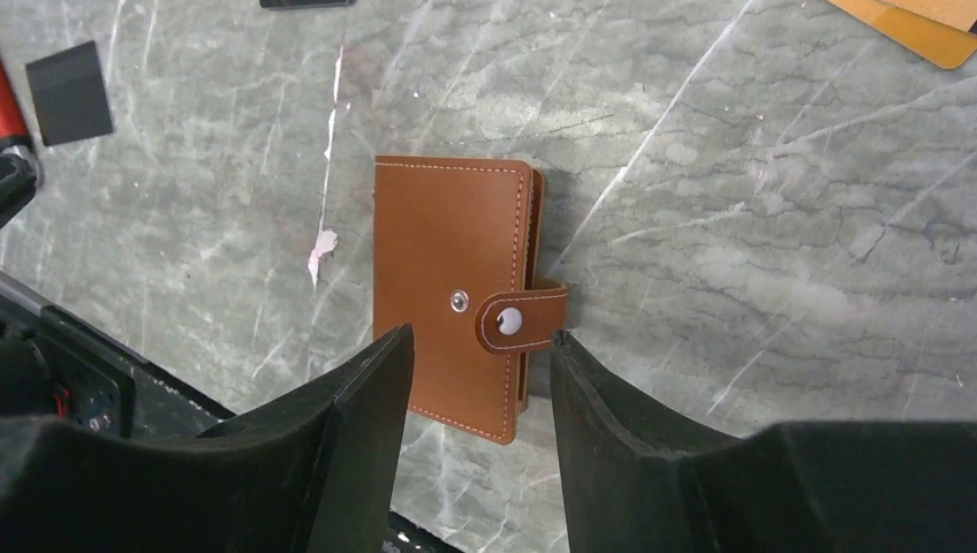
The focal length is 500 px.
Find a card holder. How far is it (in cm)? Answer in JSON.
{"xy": [459, 287], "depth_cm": 18.8}
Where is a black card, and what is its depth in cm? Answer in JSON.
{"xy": [66, 80], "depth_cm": 31.4}
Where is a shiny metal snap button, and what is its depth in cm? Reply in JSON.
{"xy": [510, 317], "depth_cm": 16.9}
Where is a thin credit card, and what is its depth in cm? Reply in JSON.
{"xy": [945, 45], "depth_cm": 13.4}
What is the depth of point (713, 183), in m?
0.17
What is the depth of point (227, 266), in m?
0.28
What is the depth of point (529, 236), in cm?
18.3
